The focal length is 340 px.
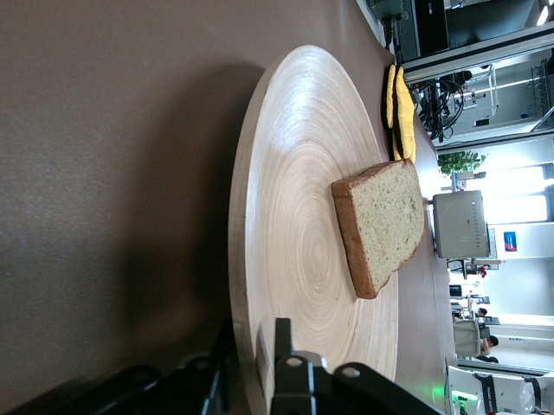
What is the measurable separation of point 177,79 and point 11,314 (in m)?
0.12

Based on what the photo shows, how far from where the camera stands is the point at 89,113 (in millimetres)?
120

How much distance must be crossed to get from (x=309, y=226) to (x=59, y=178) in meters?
0.17

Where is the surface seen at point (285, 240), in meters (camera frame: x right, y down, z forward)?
(0.003, 0.019, 0.211)

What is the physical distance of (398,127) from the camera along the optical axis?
2.000 feet

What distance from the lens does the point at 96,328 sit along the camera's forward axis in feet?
0.38

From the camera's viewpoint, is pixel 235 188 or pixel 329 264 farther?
pixel 329 264

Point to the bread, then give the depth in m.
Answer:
(385, 220), 0.329 m

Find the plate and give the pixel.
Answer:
[294, 173]

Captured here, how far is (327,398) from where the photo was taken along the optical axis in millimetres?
107

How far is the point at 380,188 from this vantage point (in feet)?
1.06

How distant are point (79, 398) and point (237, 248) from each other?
0.07m

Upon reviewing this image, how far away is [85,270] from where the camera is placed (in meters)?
0.11

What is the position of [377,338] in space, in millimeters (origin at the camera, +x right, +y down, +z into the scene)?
(97, 125, 329)

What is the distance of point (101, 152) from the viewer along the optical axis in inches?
4.82

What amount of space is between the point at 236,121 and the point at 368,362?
240mm

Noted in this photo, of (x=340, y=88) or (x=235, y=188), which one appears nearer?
(x=235, y=188)

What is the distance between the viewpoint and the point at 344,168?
30.8 centimetres

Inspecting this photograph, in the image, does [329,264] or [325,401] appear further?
[329,264]
